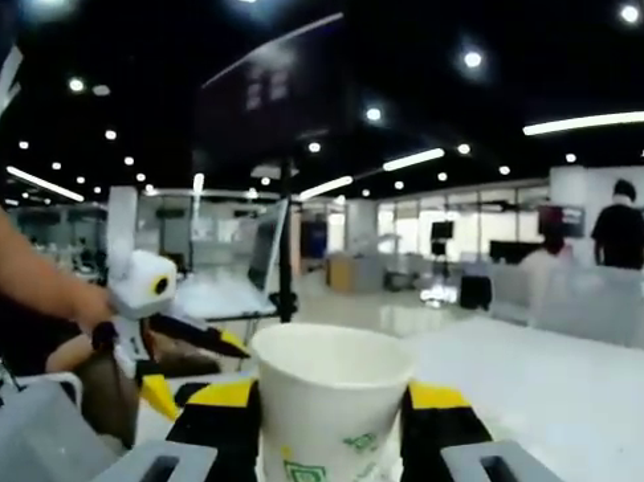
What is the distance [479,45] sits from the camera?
1.718m

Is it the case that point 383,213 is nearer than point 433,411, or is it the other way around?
point 433,411

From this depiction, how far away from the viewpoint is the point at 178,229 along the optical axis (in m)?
5.608

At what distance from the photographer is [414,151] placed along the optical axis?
14.112ft

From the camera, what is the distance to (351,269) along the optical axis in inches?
204.62

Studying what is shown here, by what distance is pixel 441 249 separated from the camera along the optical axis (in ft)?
14.967

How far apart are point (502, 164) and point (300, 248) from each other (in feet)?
14.695

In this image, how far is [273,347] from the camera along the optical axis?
0.332 ft

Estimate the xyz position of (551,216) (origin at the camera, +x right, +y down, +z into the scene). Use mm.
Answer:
(2269, -288, 2093)

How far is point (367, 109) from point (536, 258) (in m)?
2.560

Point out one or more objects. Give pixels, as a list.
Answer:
- table [604,413]

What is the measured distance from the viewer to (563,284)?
2.453 feet

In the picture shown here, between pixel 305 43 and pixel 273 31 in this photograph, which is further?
pixel 273 31

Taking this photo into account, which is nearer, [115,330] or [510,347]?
[115,330]

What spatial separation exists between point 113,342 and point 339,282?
528.7cm

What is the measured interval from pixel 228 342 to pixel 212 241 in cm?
603.9

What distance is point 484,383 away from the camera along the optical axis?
1.591 feet

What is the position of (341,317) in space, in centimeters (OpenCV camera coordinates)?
(27.7, 109.7, 394.7)
